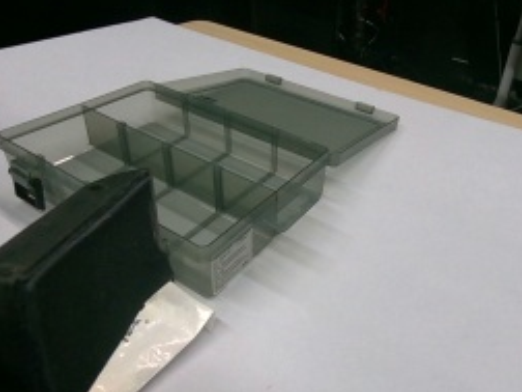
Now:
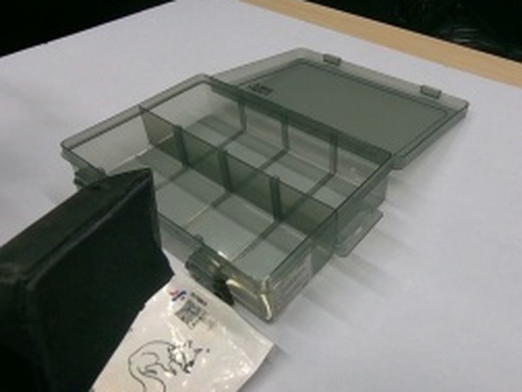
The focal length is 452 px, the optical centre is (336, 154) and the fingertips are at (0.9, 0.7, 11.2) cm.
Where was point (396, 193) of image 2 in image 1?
[332, 190]
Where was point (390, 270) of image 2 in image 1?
[327, 252]
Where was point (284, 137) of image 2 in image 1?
[227, 141]
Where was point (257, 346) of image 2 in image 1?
[196, 316]
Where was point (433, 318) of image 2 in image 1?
[366, 291]
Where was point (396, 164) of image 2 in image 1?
[332, 160]
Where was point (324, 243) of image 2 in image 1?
[264, 222]
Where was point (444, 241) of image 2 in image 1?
[376, 228]
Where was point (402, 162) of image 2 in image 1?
[338, 159]
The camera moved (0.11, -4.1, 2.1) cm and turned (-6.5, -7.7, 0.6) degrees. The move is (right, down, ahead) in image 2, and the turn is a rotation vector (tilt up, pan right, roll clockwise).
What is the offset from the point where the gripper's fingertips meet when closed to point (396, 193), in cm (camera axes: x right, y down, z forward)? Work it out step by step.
In image 1: (332, 190)
Lens distortion: small
With the camera's turn undone = (332, 190) rotated by (6.5, 7.7, -0.6) degrees = (393, 138)
Parallax in y = 138 − 193 = -55 px
Pixels from centre = 138 − 154 = -16 px
Depth = (focal length × move down − pixels from centre × move ahead) ÷ parallax = (452 × (-4.1) − (-16) × 2.1) ÷ (-55) = (-1853.2 − (-33.6)) ÷ (-55) = -1819.6 ÷ (-55) = 33.1 cm
Right of the camera = (x − centre x) × depth ÷ focal length = (396 − 336) × 33.1 ÷ 452 = 4.4 cm
Down from the camera = (y − centre y) × depth ÷ focal length = (193 − 154) × 33.1 ÷ 452 = 2.9 cm
From the fingertips = (right, down, depth) − fingertips = (4.4, 2.9, 33.1) − (0.9, 0.7, 11.2) = (3.5, 2.2, 21.9) cm
Between the fingers? no
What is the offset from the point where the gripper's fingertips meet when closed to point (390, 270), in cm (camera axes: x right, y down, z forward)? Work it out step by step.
In image 1: (327, 252)
Lens distortion: small
With the camera's turn undone = (327, 252) rotated by (6.5, 7.7, -0.6) degrees = (388, 200)
Parallax in y = 200 − 270 = -70 px
Pixels from centre = 200 − 154 = 46 px
Depth = (focal length × move down − pixels from centre × move ahead) ÷ parallax = (452 × (-4.1) − 46 × 2.1) ÷ (-70) = (-1853.2 − 96.6) ÷ (-70) = -1949.8 ÷ (-70) = 27.9 cm
Right of the camera = (x − centre x) × depth ÷ focal length = (390 − 336) × 27.9 ÷ 452 = 3.3 cm
Down from the camera = (y − centre y) × depth ÷ focal length = (270 − 154) × 27.9 ÷ 452 = 7.2 cm
From the fingertips = (right, down, depth) − fingertips = (3.3, 7.2, 27.9) − (0.9, 0.7, 11.2) = (2.4, 6.5, 16.7) cm
Between the fingers? no
